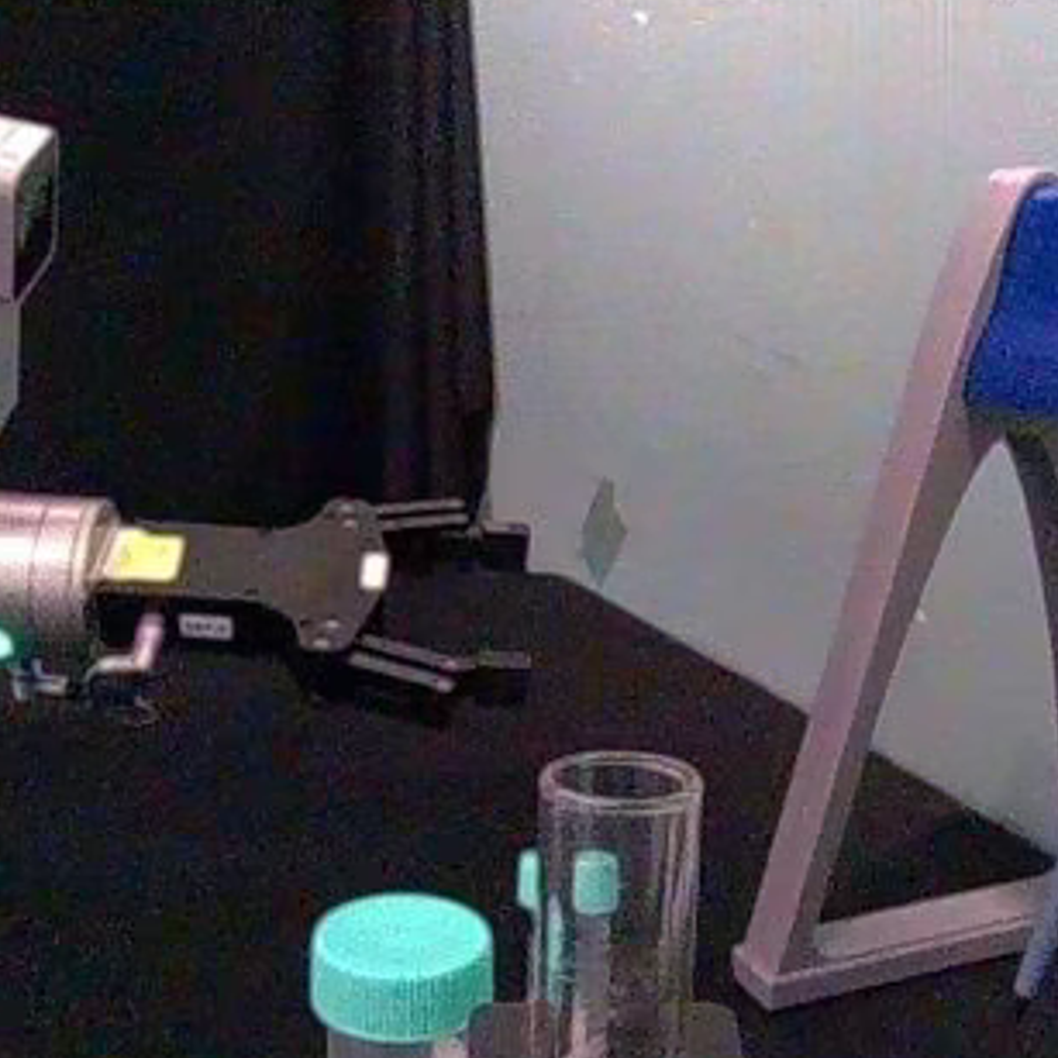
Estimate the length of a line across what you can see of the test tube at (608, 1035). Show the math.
Actual span: about 1.3 cm
Edge pixels: (551, 1033), (678, 1039)
Span in the image = sqrt((678 - 551)^2 + (1039 - 1033)^2) = 127 px
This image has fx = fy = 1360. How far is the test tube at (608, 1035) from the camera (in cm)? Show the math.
Depth = focal length * actual span / span in the image = 1360 * 1.3 / 127 = 13.9 cm
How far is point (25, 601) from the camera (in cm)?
45.2
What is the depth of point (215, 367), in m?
1.036
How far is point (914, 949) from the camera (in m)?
0.474
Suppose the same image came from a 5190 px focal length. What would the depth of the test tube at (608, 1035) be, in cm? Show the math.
Depth = focal length * actual span / span in the image = 5190 * 1.3 / 127 = 53.1 cm
